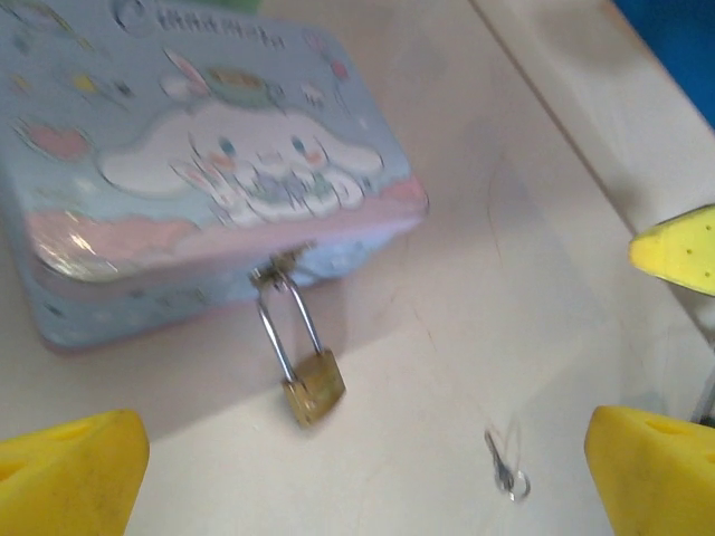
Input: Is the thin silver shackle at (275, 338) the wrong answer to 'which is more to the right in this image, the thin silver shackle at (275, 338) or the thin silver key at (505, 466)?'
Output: Yes
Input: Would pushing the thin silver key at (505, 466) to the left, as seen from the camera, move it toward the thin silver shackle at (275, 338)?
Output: Yes
